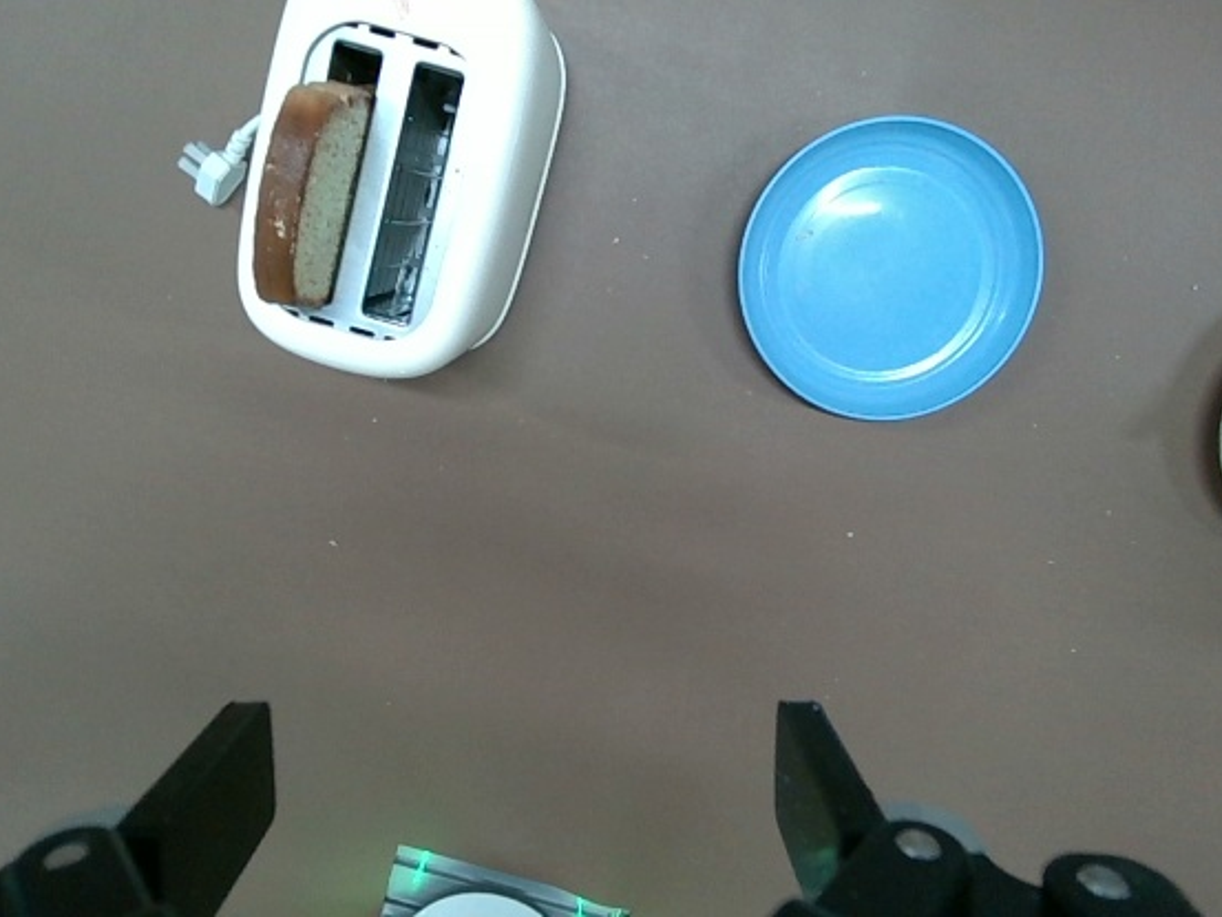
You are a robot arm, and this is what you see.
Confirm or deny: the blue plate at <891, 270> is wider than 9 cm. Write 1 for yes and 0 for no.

1

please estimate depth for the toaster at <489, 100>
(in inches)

16.4 in

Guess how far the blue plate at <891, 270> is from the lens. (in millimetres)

573 mm

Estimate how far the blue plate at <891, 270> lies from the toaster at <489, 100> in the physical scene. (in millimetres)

303 mm

